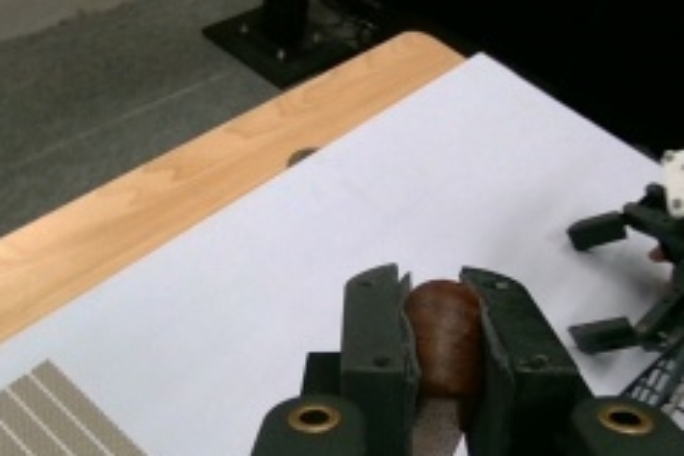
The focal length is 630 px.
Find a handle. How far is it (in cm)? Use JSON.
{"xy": [445, 339], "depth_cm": 9.3}
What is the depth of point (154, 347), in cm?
35.8
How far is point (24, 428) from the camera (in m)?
0.316
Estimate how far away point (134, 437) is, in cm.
32.6
